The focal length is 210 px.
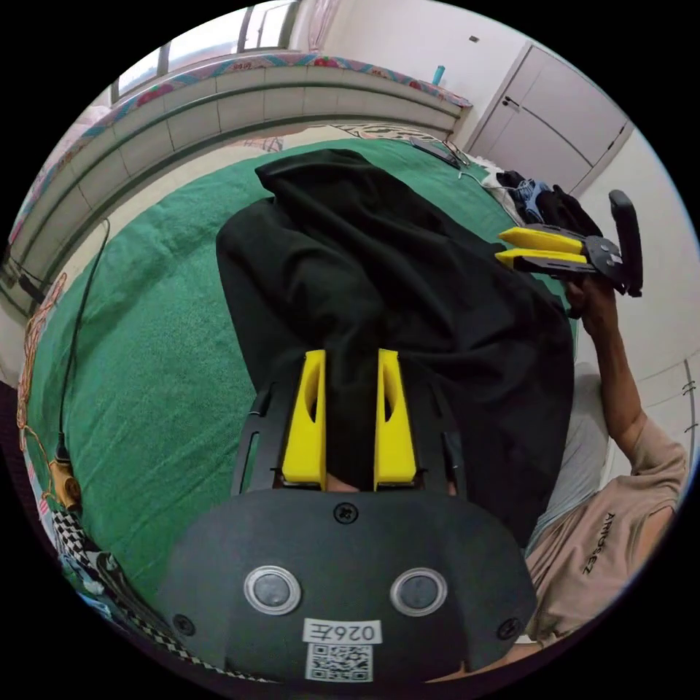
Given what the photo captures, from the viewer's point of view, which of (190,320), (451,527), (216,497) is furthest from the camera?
(190,320)

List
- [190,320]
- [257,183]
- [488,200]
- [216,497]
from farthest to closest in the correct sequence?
[488,200] → [257,183] → [190,320] → [216,497]

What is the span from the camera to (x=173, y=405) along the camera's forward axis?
0.462ft

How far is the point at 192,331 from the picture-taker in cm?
16.6

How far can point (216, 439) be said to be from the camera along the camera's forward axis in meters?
0.142

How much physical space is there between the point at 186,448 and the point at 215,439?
1.33 inches

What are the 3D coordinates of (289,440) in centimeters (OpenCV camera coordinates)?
(-2.4, 3.3, 7.3)

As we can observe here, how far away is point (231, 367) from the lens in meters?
0.163

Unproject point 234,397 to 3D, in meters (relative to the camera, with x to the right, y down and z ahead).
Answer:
(-0.101, 0.036, 0.155)

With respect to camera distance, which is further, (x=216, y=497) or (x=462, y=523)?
(x=216, y=497)

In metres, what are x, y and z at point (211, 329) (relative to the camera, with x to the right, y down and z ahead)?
(-0.136, -0.025, 0.170)

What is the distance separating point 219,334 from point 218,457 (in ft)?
0.367

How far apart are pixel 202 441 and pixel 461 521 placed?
189 mm

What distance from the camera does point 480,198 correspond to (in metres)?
0.381

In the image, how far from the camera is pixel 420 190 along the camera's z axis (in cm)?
31.5

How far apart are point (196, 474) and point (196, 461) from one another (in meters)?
0.012

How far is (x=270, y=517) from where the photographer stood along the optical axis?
0.043 meters

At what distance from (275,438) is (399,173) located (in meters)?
0.505

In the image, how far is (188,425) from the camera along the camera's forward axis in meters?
0.139

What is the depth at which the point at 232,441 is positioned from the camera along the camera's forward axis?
144 mm

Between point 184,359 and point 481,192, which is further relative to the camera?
point 481,192

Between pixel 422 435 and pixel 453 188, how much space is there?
1.857 feet

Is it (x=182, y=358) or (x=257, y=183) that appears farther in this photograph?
(x=257, y=183)
